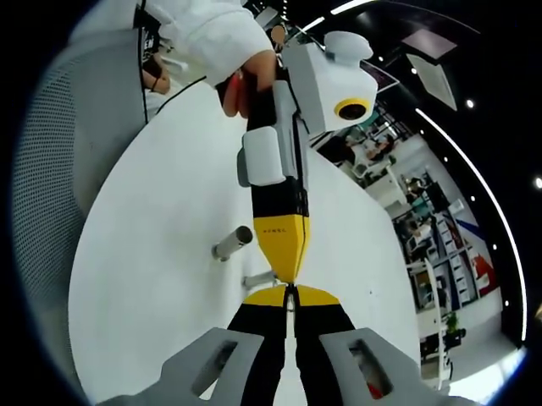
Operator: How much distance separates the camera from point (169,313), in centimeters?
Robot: Estimated at 13.0cm.
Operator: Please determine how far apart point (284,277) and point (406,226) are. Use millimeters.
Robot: The distance is about 5128mm.
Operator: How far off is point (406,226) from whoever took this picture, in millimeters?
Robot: 3988mm or so.
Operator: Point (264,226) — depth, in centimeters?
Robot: Looks like 9.8cm.
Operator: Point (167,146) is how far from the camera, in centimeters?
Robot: Depth: 22.3cm.
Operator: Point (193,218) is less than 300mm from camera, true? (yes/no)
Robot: yes
